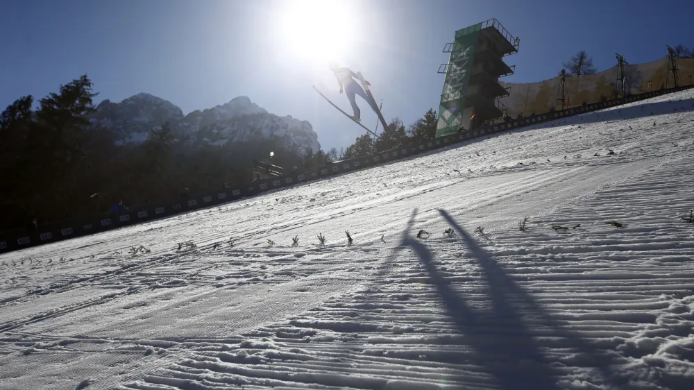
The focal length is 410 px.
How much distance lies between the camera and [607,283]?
2.81 m

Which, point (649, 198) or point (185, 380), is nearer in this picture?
point (185, 380)

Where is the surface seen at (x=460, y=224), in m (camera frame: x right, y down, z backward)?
(1.52, 0.39, -5.44)

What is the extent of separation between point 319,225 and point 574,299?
17.7 ft

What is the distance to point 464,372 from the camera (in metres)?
2.05

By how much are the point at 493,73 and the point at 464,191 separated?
54.3 meters

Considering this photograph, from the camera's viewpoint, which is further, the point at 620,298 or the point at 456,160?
the point at 456,160

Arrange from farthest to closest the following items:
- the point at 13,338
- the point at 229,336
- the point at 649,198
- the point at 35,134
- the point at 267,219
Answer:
the point at 35,134 → the point at 267,219 → the point at 649,198 → the point at 13,338 → the point at 229,336

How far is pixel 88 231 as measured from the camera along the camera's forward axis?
60.2 ft

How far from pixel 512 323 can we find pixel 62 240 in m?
20.3

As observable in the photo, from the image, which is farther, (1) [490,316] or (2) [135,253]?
(2) [135,253]

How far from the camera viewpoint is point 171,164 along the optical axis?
70.9 m

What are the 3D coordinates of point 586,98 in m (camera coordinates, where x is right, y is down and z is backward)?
(38.26, -15.45, -64.94)

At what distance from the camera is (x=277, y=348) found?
263 cm

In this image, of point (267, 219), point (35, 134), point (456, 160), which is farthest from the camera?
point (35, 134)

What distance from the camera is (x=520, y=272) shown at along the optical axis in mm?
3268

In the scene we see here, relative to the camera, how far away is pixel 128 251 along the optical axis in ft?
26.9

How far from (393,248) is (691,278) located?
2693 millimetres

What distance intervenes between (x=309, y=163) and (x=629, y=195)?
61.5 m

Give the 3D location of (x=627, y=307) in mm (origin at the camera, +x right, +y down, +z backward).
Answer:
(1674, 673, -2428)

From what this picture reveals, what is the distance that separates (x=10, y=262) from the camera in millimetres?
10773

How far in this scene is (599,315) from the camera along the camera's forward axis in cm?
238

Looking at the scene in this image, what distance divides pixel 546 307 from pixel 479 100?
5498 centimetres
